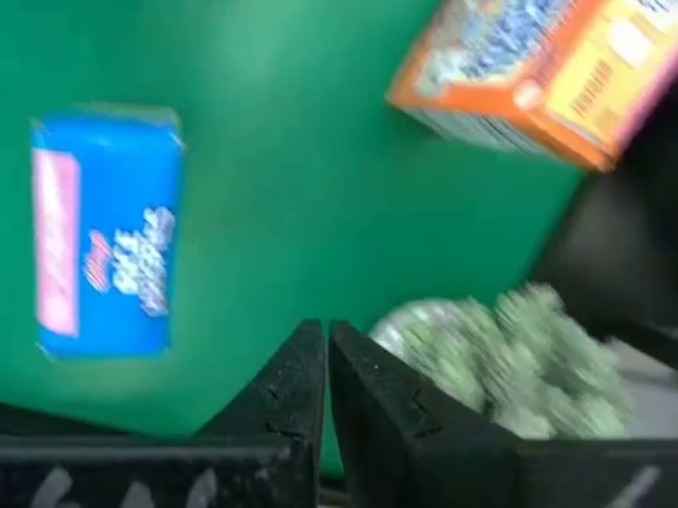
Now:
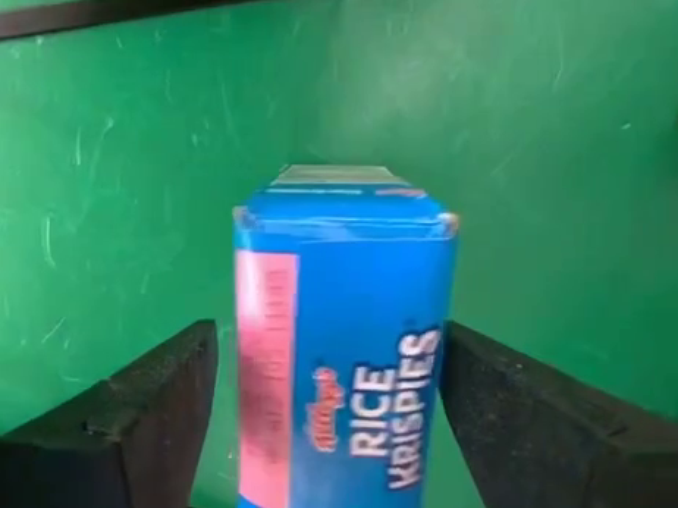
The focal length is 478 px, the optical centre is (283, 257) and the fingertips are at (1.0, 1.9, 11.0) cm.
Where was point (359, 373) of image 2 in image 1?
[117, 232]
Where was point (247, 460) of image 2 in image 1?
[45, 292]
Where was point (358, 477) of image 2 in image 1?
[123, 307]
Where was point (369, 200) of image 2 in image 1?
[124, 123]
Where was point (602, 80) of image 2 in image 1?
[339, 63]
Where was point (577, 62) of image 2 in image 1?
[323, 47]
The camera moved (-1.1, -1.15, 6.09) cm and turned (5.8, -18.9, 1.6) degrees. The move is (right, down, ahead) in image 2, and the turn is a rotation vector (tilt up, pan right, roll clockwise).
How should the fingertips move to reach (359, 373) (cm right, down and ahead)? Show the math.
Same point in image 1: (117, 232)
Lens distortion: small
Corrected for the turn = (117, 232) rotated by (-5.8, 18.9, -1.6) degrees = (281, 283)
Disparity in y = 283 - 373 = -90 px
Pixels from centre = 283 - 257 = 26 px
Depth = (focal length · move down - pixels from centre · move ahead) / disparity = (478 · (-1.15) - 26 · 6.09) / (-90) = (-549.7 - 158.34) / (-90) = -708.04 / (-90) = 7.9 cm
Right of the camera = (x - centre x) · depth / focal length = (359 - 283) · 7.9 / 478 = 1.3 cm
Down from the camera = (y - centre y) · depth / focal length = (373 - 257) · 7.9 / 478 = 1.9 cm
From the fingertips = (right, down, depth) - fingertips = (1.3, 1.9, 7.9) - (1.0, 1.9, 11.0) = (0.3, 0.0, -3.1) cm
If I closed now, would that point be between the fingertips? maybe
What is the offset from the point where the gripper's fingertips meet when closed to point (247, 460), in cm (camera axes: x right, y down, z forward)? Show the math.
Same point in image 1: (45, 292)
Lens distortion: small
Corrected for the turn = (45, 292) rotated by (-5.8, 18.9, -1.6) degrees = (219, 340)
Disparity in y = 340 - 460 = -120 px
Pixels from centre = 340 - 257 = 83 px
Depth = (focal length · move down - pixels from centre · move ahead) / disparity = (478 · (-1.15) - 83 · 6.09) / (-120) = (-549.7 - 505.47) / (-120) = -1055.17 / (-120) = 8.8 cm
Right of the camera = (x - centre x) · depth / focal length = (247 - 283) · 8.8 / 478 = -0.7 cm
Down from the camera = (y - centre y) · depth / focal length = (460 - 257) · 8.8 / 478 = 3.7 cm
From the fingertips = (right, down, depth) - fingertips = (-0.7, 3.7, 8.8) - (1.0, 1.9, 11.0) = (-1.7, 1.8, -2.2) cm
If I closed now, would that point be between the fingertips? maybe
